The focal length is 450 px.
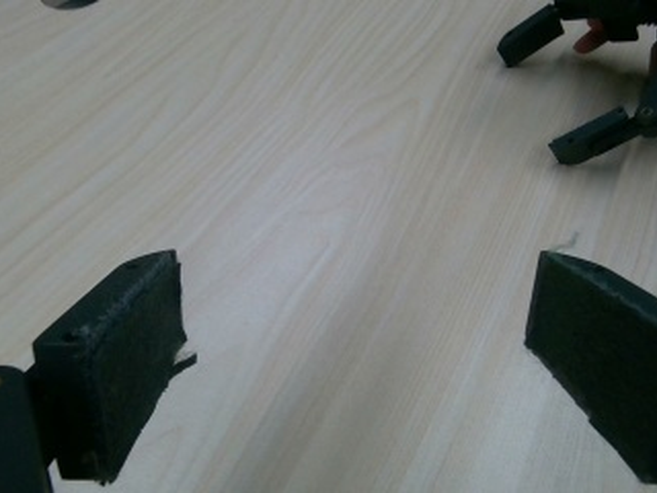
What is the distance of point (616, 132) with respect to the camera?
0.249m

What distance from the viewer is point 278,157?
0.265 meters

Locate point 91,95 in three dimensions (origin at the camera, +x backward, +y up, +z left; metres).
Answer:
(-0.284, 0.098, 0.154)

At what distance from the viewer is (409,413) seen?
19.4 cm

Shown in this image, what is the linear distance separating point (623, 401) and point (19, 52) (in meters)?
0.385

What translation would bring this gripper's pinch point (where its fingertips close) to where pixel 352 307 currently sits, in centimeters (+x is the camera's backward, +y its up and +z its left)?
(-10.4, -2.2, -0.5)

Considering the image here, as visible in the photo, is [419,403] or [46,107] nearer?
[419,403]

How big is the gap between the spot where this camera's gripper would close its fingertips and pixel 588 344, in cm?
5.3

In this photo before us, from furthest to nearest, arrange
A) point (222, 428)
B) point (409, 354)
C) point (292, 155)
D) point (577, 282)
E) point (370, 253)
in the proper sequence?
point (292, 155)
point (370, 253)
point (409, 354)
point (222, 428)
point (577, 282)

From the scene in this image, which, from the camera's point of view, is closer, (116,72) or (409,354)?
(409,354)

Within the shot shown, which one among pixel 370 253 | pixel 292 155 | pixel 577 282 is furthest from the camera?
pixel 292 155

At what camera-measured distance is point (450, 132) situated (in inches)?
11.23

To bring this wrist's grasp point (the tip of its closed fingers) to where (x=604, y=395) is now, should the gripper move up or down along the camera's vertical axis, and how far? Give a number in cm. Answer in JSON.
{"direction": "down", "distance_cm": 1.8}

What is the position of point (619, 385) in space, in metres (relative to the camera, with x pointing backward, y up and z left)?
(-0.075, -0.023, -0.048)

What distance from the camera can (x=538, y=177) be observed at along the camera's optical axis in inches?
10.62

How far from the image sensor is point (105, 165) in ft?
0.834

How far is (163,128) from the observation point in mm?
272

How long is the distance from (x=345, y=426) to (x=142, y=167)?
0.590 feet

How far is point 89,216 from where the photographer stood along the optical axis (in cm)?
23.5

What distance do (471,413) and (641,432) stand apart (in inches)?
5.25

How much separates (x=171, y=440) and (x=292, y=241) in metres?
0.109

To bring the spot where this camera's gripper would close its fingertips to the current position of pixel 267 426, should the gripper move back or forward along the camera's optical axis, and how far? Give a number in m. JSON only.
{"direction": "forward", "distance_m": 0.074}

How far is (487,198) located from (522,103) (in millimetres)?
92

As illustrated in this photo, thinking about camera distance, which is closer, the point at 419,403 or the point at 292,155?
the point at 419,403

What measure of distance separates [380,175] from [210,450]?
169mm

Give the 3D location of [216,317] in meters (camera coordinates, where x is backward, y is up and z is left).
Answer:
(-0.211, -0.034, 0.053)

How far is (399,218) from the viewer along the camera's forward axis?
24.7cm
